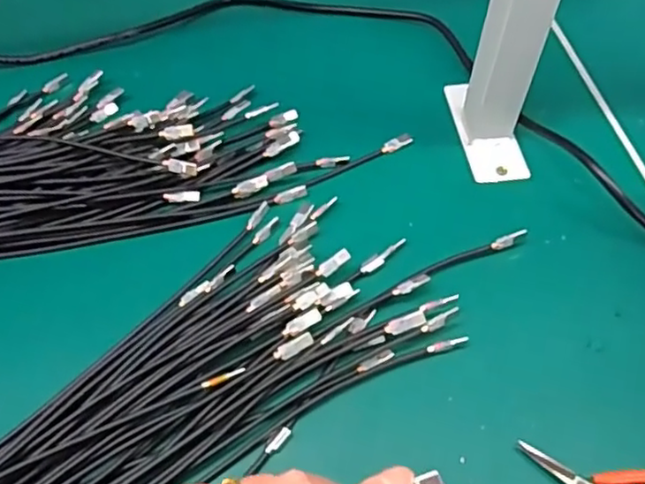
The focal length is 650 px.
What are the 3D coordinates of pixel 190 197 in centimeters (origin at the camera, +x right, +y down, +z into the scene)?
(-9.3, -3.2, 44.9)

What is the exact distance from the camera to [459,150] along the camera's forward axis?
481mm

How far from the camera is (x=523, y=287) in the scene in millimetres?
408

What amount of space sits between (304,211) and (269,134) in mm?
71

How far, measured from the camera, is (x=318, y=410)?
367 mm

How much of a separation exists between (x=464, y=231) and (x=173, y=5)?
0.375 metres

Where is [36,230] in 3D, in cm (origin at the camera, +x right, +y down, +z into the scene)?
(-19.4, -0.8, 43.1)

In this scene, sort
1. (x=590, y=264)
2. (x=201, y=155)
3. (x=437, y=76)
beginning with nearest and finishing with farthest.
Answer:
(x=590, y=264) < (x=201, y=155) < (x=437, y=76)

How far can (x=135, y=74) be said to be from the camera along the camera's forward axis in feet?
1.703

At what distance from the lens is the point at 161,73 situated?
52.0 centimetres

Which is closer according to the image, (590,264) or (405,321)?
(405,321)

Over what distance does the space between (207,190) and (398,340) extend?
172 millimetres

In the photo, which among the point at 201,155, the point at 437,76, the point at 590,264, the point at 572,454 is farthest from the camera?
the point at 437,76

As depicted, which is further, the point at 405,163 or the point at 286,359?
the point at 405,163

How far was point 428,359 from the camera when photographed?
38.1cm

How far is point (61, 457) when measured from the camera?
0.340 m

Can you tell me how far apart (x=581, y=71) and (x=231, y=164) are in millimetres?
292

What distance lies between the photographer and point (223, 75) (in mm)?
520

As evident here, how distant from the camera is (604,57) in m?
0.544

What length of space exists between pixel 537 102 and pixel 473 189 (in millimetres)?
106

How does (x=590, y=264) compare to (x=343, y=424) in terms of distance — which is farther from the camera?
(x=590, y=264)

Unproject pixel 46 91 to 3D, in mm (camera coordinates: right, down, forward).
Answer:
(-226, -123, 518)

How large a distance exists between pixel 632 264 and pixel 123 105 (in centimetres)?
38.6
